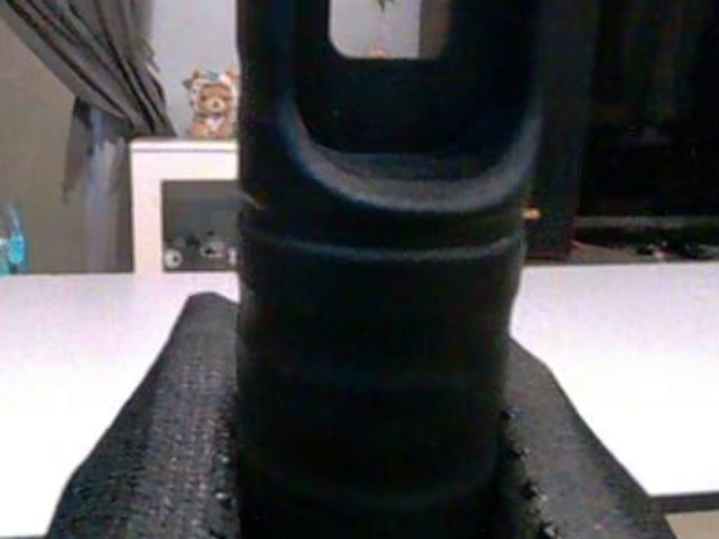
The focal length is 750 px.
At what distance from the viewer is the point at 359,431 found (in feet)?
0.20

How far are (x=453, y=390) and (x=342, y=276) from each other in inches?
0.53

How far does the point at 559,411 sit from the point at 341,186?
33mm

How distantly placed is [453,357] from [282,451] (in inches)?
0.64

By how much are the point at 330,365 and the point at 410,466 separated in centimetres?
1.1

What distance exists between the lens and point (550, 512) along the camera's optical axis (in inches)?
2.43

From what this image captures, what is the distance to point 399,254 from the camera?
0.06 metres

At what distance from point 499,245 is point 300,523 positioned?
2.9 cm

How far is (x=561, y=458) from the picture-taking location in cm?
6.8

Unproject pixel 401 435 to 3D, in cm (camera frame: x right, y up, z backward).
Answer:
(0.3, -1.3, -6.1)

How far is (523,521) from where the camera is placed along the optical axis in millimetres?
63

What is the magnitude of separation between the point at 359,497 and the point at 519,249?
0.97 inches

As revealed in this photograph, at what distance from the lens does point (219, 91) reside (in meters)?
1.71

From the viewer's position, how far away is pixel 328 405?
2.38 inches

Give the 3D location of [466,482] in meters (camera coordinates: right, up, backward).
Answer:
(0.009, -0.018, -0.065)

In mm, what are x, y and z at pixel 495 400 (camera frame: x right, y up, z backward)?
(12, -11, -66)

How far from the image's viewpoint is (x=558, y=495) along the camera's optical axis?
6.3 cm

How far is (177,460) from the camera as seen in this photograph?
0.199 feet
